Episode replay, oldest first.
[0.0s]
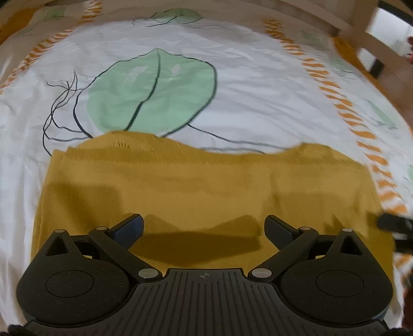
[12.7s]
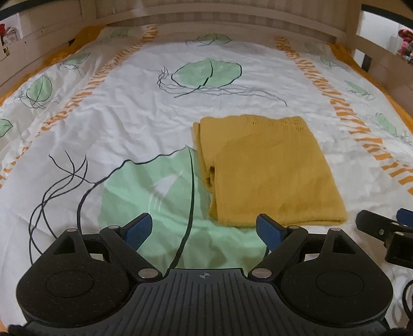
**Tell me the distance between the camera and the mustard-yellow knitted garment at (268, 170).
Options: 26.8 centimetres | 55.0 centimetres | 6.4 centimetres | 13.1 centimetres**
26.8 centimetres

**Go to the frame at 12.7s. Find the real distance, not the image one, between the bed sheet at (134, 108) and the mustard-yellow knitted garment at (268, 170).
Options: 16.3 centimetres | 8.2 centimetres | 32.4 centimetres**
32.4 centimetres

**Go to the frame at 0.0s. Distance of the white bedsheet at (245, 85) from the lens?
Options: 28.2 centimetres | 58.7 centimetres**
28.2 centimetres

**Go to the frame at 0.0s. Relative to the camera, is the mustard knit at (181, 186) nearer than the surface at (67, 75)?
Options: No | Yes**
Yes

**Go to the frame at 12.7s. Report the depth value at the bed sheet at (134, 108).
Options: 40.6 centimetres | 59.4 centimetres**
40.6 centimetres

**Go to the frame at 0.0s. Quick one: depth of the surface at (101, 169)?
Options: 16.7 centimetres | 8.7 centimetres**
16.7 centimetres

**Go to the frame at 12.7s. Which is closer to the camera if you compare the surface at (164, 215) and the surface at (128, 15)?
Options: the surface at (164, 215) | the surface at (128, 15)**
the surface at (164, 215)

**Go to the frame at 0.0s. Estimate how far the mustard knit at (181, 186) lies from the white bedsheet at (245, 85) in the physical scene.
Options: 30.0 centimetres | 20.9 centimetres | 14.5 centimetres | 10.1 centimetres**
20.9 centimetres

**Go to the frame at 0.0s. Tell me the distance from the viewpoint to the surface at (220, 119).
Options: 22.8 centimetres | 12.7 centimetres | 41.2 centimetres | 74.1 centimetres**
22.8 centimetres

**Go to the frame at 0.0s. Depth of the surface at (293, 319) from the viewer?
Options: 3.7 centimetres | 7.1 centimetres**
3.7 centimetres

